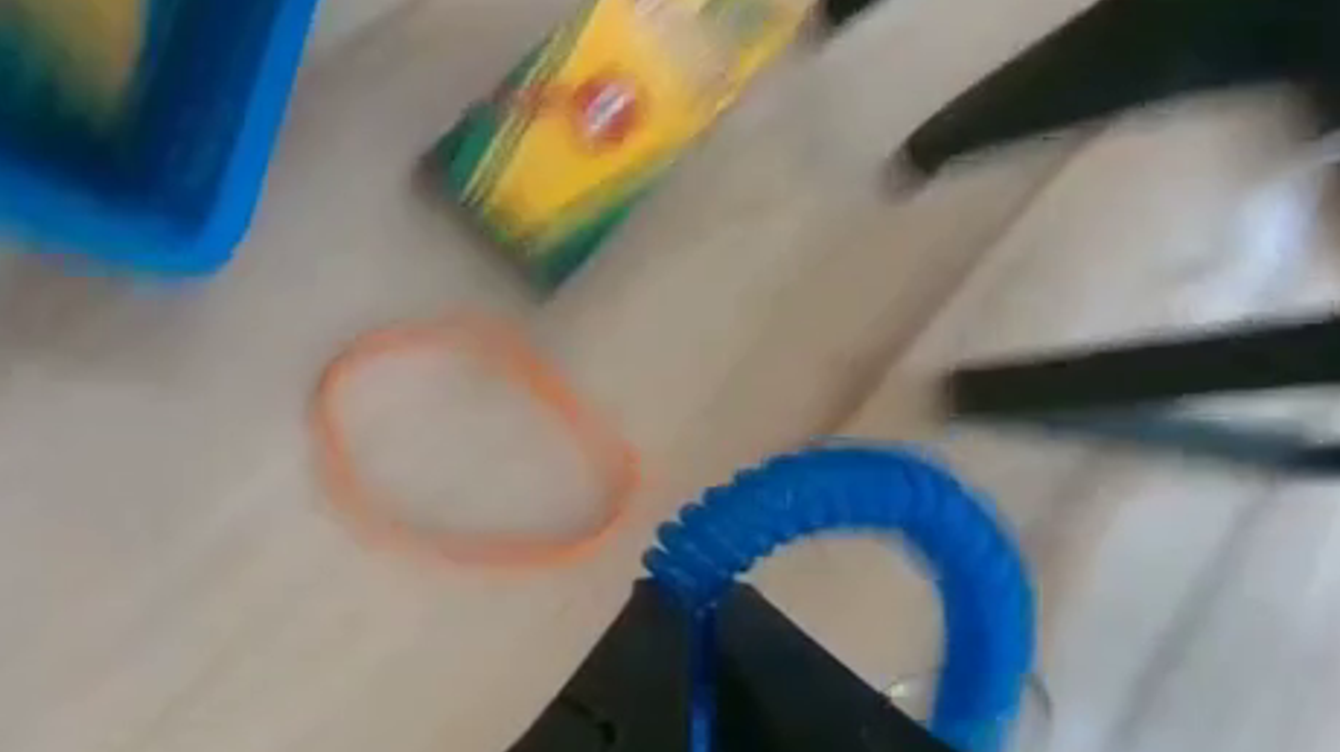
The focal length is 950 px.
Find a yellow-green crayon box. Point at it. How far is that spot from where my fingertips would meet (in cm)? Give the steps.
Where the fingertips would meet: at (707, 618), depth ≈ 10.9 cm
Yellow-green crayon box: at (560, 147), depth ≈ 18.8 cm
Ahead = object depth − fingertip depth = 18.8 − 10.9 = 7.9 cm
Right of the fingertips ≈ -2.1 cm
Down from the fingertips ≈ -8.0 cm
Straight-line distance = √(ahead² + right² + down²) = √(7.9² + (-2.1)² + (-8.0)²) = 11.4 cm
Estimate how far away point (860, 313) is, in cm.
24.5
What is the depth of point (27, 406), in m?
0.156
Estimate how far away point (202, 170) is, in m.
0.120
